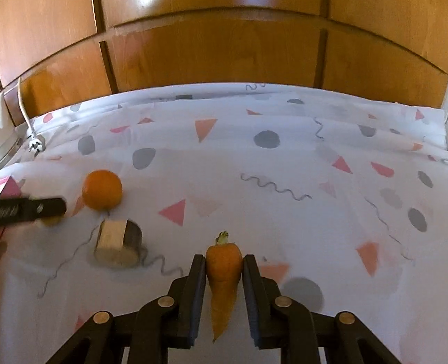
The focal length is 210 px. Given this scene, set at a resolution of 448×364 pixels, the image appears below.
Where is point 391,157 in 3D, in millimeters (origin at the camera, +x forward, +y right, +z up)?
(227, 233, 41)

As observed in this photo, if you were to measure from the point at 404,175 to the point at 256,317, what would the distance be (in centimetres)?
26.7

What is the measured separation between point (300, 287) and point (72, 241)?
18.9 centimetres

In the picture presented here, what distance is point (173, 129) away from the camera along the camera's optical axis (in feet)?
0.78

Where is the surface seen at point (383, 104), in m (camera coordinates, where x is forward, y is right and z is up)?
(0.304, 0.304, 0.158)

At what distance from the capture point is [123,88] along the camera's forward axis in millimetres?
357

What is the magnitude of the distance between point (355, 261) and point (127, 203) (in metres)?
0.20

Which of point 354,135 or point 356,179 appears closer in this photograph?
point 356,179

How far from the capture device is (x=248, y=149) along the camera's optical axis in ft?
0.76

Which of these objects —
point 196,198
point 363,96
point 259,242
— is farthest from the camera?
point 363,96

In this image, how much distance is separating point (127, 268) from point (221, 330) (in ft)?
0.28

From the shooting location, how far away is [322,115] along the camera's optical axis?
0.955 feet

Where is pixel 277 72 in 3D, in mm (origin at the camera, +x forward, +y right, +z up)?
(336, 95, 196)

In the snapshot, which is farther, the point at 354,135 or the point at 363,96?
the point at 363,96

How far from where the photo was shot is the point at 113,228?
128 millimetres

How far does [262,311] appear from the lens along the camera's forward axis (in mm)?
69

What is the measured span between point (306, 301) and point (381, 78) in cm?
43.9

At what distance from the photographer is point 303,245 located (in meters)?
0.15

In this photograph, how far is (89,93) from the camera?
352mm

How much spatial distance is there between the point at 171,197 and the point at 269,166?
3.90 inches

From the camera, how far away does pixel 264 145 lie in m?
0.23

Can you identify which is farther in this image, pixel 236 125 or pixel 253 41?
pixel 253 41

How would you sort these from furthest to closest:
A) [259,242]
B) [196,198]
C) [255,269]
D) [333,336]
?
[196,198], [259,242], [255,269], [333,336]
